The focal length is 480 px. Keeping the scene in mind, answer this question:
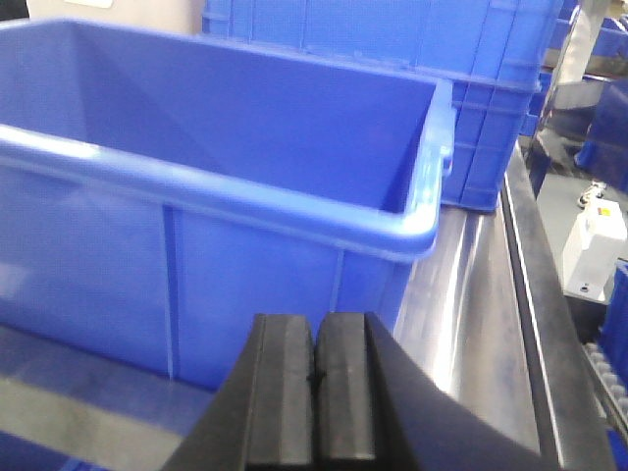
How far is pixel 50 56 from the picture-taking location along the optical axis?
22.45 inches

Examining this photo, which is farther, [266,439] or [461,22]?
[461,22]

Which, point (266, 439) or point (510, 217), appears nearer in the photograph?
point (266, 439)

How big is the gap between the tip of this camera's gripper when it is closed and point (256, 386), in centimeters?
3.3

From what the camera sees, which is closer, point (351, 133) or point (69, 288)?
point (69, 288)

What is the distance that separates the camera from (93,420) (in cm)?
29.7

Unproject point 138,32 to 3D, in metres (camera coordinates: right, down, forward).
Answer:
(-0.203, -0.219, 0.571)

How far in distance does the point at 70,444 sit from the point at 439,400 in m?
0.275

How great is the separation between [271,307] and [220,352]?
4.8 centimetres

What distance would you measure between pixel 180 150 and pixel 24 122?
172 mm

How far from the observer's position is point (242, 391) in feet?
0.287

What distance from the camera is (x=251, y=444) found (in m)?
0.075

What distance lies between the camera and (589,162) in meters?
0.827

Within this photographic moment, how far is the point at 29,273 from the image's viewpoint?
0.322 metres

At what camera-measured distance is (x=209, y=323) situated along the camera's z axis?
0.298 metres

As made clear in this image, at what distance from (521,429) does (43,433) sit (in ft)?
0.974

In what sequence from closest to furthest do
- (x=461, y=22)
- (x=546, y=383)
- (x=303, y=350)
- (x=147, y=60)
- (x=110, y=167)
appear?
(x=303, y=350) < (x=110, y=167) < (x=546, y=383) < (x=461, y=22) < (x=147, y=60)

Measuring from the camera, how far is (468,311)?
0.453m

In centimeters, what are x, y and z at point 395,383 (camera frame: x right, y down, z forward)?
(1.8, 3.5, 10.3)

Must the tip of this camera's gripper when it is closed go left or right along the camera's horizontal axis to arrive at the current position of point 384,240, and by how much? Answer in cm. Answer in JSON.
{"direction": "right", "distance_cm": 3.3}

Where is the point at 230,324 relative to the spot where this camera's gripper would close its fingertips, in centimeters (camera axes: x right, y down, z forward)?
(-5.0, 3.3, 17.4)

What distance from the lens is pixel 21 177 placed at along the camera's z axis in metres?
0.282

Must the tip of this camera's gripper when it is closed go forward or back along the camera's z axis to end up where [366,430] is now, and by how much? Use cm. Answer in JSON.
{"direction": "back", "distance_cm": 3.8}

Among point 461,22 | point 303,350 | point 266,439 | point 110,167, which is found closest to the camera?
point 266,439

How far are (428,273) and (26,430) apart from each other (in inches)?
14.48

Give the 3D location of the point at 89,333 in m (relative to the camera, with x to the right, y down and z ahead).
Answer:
(-0.152, 0.077, 0.334)

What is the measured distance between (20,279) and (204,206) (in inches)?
6.72
